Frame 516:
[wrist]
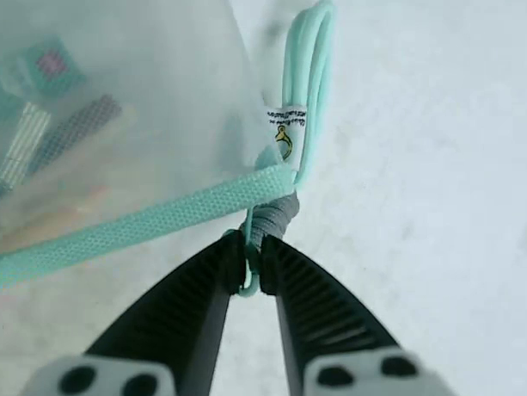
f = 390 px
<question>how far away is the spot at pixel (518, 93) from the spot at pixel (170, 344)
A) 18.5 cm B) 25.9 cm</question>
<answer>B</answer>
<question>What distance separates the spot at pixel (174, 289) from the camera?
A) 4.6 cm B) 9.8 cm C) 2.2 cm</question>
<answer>B</answer>
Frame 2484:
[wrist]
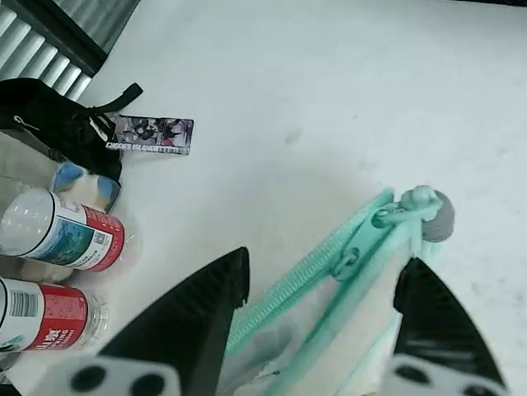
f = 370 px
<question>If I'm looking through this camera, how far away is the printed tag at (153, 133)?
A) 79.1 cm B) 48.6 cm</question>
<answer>B</answer>
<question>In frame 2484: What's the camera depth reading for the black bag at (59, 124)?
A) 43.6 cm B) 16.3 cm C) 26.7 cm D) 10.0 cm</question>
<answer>A</answer>
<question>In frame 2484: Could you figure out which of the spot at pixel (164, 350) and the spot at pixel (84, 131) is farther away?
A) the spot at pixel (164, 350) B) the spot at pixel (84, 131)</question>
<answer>B</answer>
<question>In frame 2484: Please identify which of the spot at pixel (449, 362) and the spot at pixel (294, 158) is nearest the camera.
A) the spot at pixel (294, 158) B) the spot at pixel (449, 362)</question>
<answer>B</answer>
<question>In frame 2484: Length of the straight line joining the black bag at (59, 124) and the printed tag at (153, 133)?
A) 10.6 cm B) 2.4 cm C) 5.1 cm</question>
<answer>A</answer>
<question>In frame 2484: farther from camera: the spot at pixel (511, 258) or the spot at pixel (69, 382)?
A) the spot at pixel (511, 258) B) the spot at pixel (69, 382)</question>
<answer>A</answer>
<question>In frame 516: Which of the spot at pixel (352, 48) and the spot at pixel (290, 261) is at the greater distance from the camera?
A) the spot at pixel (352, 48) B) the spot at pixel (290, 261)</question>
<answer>A</answer>
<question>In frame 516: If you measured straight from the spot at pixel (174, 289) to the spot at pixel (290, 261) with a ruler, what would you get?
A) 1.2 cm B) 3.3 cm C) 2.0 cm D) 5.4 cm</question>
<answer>B</answer>
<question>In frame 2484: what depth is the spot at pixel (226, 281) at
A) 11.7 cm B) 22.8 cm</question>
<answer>A</answer>
